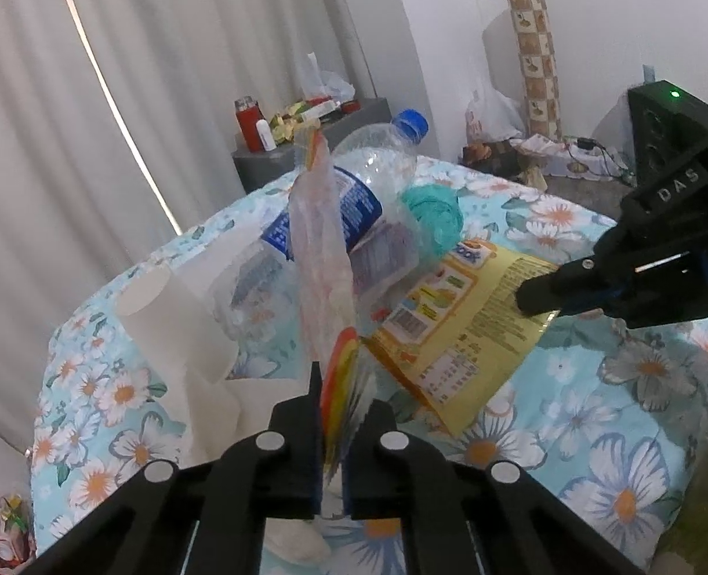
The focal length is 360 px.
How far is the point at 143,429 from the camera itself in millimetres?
226

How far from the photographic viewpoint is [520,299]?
16.0cm

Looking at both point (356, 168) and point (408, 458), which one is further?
point (356, 168)

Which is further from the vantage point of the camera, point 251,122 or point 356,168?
point 251,122

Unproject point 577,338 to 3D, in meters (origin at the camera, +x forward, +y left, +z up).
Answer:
(0.197, -0.145, -0.033)

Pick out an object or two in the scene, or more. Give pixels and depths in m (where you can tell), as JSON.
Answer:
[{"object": "clear snack bag", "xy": [323, 265]}, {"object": "floral bedspread", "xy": [592, 439], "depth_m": 0.145}]

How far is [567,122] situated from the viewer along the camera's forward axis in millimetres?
1334

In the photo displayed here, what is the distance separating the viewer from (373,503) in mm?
68

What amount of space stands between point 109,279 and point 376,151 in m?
1.074

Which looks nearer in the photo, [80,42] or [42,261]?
[80,42]

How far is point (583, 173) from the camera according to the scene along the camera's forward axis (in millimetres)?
1175

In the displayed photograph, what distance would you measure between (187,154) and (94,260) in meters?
0.459

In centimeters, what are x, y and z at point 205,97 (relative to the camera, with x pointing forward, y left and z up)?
(95.3, 46.6, 60.9)

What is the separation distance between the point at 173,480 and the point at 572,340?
225mm

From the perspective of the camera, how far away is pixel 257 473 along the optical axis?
68 millimetres

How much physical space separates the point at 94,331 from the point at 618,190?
5.240 feet

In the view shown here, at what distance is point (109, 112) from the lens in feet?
2.530

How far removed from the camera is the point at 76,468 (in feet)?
0.661
